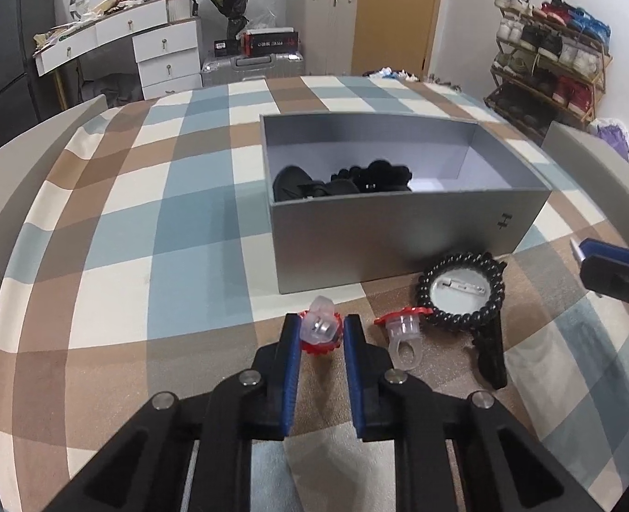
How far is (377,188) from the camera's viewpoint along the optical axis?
151 mm

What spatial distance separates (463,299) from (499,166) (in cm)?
12.1

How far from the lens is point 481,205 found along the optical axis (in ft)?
0.441

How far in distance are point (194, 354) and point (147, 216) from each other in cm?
12.6

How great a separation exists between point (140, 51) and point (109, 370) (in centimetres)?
156.3

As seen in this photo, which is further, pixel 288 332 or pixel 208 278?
pixel 208 278

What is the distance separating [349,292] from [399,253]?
0.036 meters

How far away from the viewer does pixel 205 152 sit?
26.0cm

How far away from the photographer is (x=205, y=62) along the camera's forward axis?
103.1 cm

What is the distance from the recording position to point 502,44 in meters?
1.040

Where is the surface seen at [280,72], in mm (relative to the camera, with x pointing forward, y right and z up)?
(1104, -161, 836)

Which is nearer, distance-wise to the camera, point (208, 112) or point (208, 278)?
point (208, 278)

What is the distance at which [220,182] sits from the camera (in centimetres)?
22.6

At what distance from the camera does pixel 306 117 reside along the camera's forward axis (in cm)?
17.4

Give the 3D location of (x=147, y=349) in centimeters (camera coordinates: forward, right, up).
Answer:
(13.1, -9.1, -5.1)

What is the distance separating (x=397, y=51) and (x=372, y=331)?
235.5 centimetres

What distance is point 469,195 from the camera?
0.414ft

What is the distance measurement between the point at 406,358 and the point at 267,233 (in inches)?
4.63

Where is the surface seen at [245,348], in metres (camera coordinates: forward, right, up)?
(0.137, -0.035, -0.047)

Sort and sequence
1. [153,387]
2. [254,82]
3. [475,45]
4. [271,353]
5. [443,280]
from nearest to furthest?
[271,353], [153,387], [443,280], [254,82], [475,45]

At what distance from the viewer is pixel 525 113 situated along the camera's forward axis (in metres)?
1.079

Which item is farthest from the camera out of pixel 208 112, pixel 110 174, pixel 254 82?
pixel 254 82

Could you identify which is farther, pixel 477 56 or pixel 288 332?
pixel 477 56
